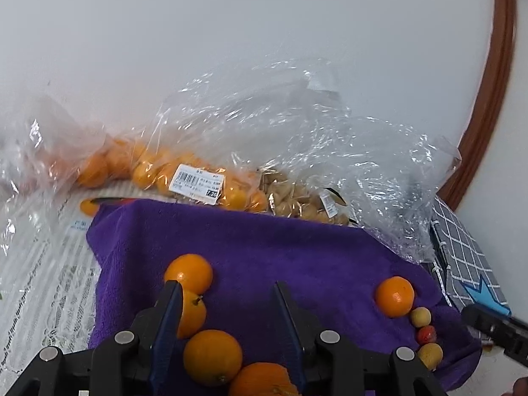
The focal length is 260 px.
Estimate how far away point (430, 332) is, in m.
0.182
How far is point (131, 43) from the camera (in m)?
0.273
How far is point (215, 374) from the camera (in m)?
0.118
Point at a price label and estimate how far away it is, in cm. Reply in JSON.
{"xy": [198, 183], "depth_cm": 29.8}
